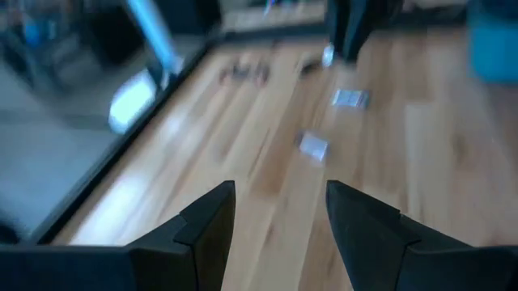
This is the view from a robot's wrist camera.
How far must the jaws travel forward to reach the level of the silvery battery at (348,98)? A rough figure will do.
0.29 m.
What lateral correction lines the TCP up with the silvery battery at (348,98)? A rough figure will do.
Right by 0.12 m.
